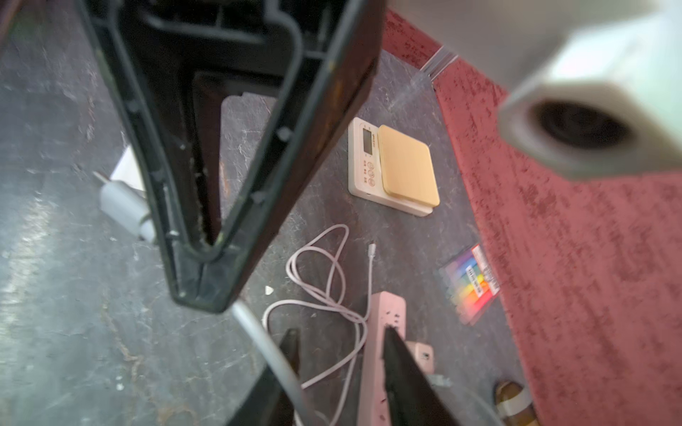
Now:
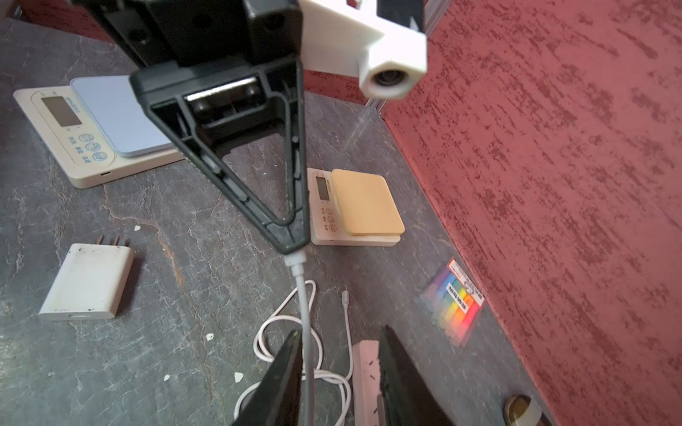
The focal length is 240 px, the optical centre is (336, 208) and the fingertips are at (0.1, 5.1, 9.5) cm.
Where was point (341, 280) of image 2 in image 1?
[370, 234]
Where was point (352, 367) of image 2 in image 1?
[370, 312]
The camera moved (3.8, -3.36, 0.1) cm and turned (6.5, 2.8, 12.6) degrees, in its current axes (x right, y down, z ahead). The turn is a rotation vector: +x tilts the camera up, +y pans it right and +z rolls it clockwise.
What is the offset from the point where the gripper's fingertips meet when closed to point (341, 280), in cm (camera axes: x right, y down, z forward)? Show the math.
Match in image 1: (370, 234)
Lens distortion: small
Without the rotation = (370, 234) rotated by (-6.5, -2.8, -12.6) degrees = (367, 255)
Disparity in x = 367 - 341 = 26 px
Pixels from centre = 367 - 336 = 31 px
Depth = (focal length · move right - pixels from centre · move ahead) / disparity = (240 · 3.8 - 31 · 0.1) / 26 = (912 - 3.1) / 26 = 908.9 / 26 = 35.0 cm
Right of the camera ≈ 0.7 cm
Down from the camera ≈ 9.8 cm
Offset = (right, down, depth) - fingertips = (0.7, 9.8, 35.0) - (0.1, 5.1, 9.5) = (0.6, 4.7, 25.5) cm
Between the fingers? no
